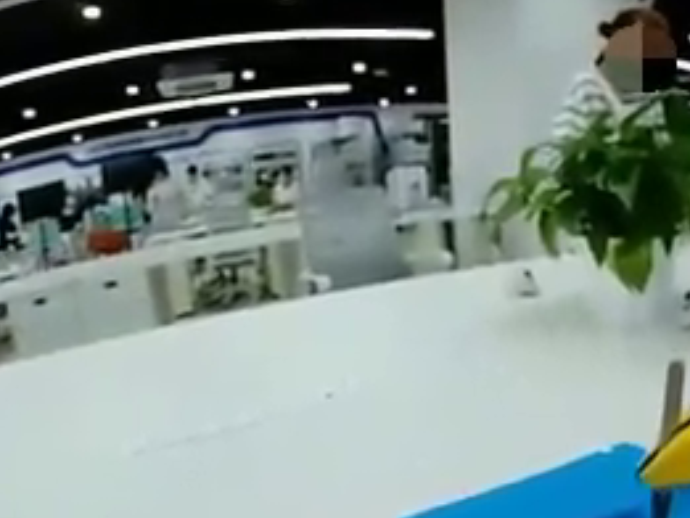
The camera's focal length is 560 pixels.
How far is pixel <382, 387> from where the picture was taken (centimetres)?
Around 62.5 cm.
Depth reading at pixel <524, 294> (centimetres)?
Around 97.0 cm.
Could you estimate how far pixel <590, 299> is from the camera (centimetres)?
Around 88.0 cm.
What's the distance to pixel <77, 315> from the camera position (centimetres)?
Around 241.0 cm.
